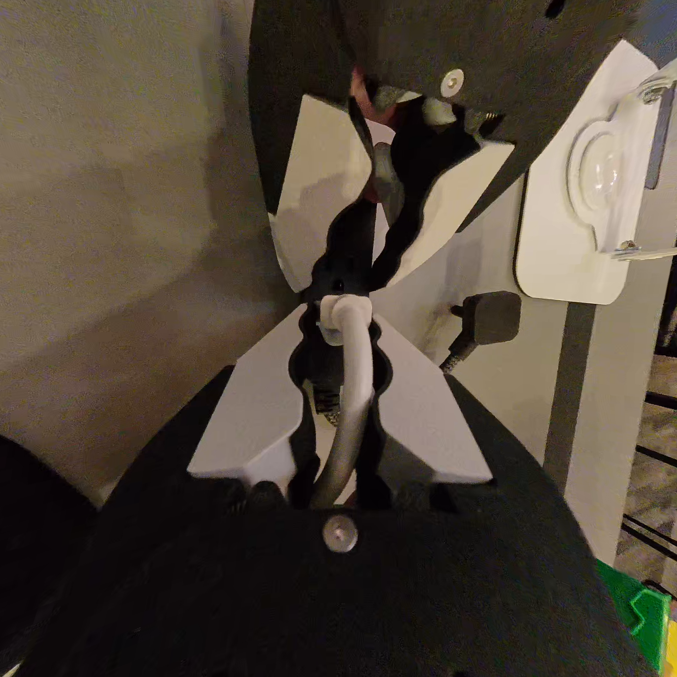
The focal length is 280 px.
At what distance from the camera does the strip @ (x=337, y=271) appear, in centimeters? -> 15.6 centimeters, roughly.
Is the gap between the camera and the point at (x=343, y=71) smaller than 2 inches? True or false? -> false
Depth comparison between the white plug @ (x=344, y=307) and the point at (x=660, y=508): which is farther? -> It's the point at (x=660, y=508).
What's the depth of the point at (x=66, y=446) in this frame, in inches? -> 5.7 inches.
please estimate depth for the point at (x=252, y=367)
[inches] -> The camera is 3.7 inches from the point at (x=252, y=367).
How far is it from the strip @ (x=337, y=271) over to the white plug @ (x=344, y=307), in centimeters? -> The distance is about 5.6 centimeters.
